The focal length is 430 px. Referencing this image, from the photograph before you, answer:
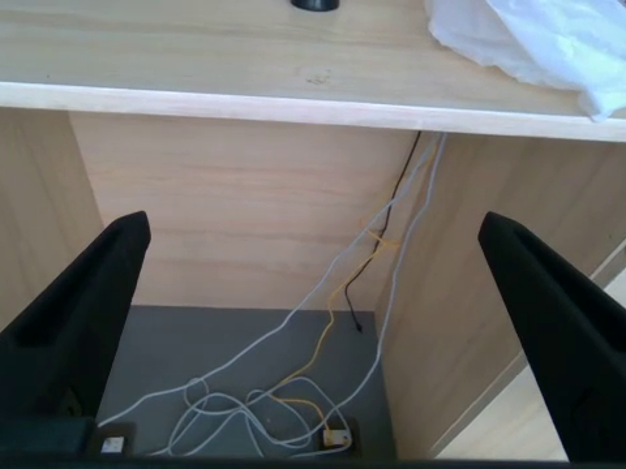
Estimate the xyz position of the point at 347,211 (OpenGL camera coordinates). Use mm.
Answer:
(83, 51, -1059)

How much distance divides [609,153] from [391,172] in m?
0.506

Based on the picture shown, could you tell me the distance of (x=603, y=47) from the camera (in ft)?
1.062

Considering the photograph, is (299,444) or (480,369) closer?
(480,369)

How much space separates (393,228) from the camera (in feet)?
3.602

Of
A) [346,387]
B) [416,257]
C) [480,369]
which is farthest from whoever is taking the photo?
[346,387]

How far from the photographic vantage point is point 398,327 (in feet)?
3.685

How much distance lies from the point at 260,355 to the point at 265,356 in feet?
0.050

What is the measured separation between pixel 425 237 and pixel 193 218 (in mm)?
541

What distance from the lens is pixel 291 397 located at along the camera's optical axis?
1.157 meters

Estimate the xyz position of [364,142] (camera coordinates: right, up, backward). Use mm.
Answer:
(107, 188, -927)

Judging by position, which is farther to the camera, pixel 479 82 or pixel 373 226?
pixel 373 226

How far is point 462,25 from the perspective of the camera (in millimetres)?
388

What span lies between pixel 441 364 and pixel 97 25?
80.1 centimetres

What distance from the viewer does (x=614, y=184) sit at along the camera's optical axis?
1.620ft

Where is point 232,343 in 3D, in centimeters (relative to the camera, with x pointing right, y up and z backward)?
(-22.7, -31.3, -123.9)

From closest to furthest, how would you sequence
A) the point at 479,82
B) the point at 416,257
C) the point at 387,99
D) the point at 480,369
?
the point at 387,99 < the point at 479,82 < the point at 480,369 < the point at 416,257

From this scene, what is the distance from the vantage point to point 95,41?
14.31 inches

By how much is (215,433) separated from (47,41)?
38.50 inches

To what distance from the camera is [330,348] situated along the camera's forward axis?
1258 millimetres

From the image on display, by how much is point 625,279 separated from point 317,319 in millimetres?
906

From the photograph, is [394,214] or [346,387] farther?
[346,387]

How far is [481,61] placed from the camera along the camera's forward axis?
0.391m
